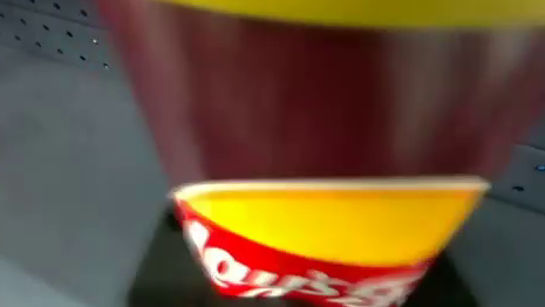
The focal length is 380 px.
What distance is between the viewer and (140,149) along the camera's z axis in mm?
269

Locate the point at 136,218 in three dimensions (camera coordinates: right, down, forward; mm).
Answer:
(-85, 40, 238)

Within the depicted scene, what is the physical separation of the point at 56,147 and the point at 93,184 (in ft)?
0.15

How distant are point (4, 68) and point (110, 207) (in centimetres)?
18.2

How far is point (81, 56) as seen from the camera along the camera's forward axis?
28.5 cm

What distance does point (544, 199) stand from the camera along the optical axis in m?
0.23

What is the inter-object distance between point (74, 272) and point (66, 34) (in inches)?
6.71

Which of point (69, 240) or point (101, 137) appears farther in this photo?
point (101, 137)

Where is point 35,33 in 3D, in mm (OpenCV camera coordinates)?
(-188, -95, 288)

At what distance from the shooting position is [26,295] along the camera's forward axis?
20.8cm

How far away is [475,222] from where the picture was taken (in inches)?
9.31

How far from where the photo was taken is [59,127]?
0.28 meters

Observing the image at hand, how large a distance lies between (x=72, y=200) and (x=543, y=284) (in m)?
0.28

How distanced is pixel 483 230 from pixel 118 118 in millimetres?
254

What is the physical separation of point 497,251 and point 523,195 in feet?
0.12

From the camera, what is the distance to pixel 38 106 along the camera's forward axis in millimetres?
290

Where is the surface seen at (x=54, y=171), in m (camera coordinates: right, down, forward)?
(-0.150, 0.013, 0.256)

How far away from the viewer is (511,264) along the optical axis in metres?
0.22

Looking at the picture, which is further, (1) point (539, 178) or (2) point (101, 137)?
(2) point (101, 137)

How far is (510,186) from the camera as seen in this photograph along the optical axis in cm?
23.5
